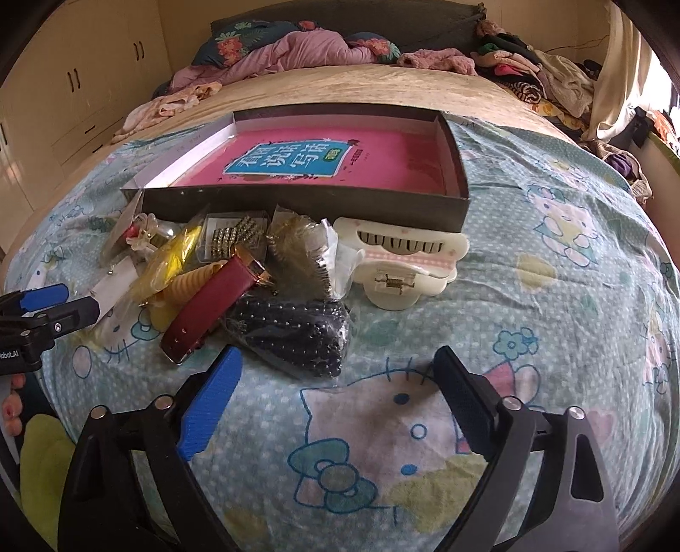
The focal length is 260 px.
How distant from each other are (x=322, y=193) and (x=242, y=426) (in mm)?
127

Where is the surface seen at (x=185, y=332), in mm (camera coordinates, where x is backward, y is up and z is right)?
(-98, -23, -66)

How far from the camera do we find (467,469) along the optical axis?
80 mm

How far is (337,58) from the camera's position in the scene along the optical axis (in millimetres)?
1011

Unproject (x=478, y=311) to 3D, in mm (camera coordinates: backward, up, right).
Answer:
(-127, -18, 77)

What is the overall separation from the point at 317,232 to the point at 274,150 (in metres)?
0.189

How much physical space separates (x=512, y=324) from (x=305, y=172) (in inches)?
7.98

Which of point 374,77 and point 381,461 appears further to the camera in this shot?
point 374,77

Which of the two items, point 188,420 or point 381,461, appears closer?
point 188,420

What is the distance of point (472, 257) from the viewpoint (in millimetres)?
149

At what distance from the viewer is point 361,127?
11.71 inches

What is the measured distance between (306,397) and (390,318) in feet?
0.196

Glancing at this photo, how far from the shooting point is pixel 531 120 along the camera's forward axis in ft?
1.409

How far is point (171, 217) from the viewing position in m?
0.183

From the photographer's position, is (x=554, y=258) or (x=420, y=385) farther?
(x=554, y=258)

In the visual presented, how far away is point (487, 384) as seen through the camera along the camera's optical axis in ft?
0.253

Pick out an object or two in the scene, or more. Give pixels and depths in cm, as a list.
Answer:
- shallow dark box (298,202): 14.8 cm
- red watch strap (208,306): 10.2 cm
- Hello Kitty sheet (553,297): 12.2 cm
- black beaded bag (293,336): 11.5 cm

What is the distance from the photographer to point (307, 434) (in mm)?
98
